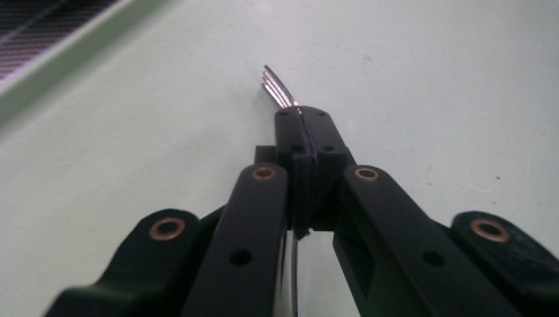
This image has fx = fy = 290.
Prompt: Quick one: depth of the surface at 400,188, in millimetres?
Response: 75 millimetres

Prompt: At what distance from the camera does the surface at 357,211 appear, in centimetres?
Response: 7.1 centimetres

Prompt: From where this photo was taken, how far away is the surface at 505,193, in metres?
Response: 0.159 metres

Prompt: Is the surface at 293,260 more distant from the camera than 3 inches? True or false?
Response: true

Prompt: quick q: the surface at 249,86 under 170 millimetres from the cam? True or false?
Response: true

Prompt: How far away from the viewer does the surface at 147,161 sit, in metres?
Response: 0.113 metres

